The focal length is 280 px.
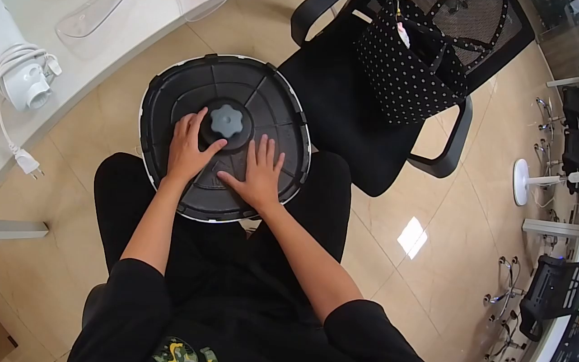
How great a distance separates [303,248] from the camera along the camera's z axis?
47.2 cm

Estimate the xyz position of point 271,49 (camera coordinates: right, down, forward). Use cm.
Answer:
(-6.6, -60.3, 117.5)

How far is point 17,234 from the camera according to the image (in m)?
0.78

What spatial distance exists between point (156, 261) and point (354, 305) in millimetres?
311

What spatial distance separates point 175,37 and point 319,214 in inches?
40.28

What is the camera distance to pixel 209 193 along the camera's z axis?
0.59 meters

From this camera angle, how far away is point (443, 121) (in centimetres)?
158.9

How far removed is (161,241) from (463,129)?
825 mm

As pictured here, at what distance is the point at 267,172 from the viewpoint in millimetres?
619

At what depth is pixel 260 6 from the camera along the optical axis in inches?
47.23

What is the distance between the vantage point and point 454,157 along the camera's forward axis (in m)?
0.68

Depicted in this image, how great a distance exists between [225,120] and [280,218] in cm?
24.7

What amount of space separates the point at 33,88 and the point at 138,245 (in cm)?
28.0

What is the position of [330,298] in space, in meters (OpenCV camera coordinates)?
(0.070, 0.184, 0.408)

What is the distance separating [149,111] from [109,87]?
0.67 metres

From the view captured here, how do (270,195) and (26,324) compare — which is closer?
(270,195)

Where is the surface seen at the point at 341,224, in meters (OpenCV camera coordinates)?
(0.127, 0.104, 0.661)

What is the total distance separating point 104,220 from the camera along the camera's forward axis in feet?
1.66

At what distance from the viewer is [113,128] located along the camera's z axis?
3.183 feet
